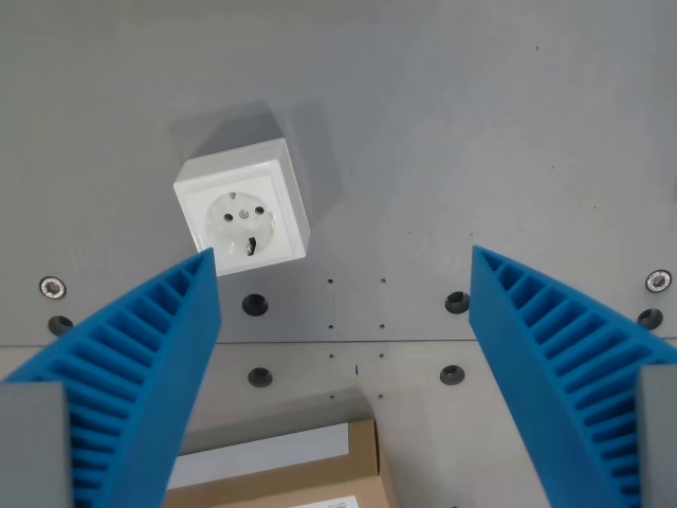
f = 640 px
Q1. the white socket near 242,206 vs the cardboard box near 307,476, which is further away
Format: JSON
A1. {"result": "cardboard box"}

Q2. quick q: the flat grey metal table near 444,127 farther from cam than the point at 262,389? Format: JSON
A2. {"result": false}

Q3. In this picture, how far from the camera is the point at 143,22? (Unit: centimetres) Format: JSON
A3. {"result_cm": 36.2}

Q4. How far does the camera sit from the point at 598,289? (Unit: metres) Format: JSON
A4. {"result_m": 0.439}

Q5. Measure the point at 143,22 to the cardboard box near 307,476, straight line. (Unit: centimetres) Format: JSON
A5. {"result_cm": 30.6}

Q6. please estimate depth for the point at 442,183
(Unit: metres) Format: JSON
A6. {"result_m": 0.405}

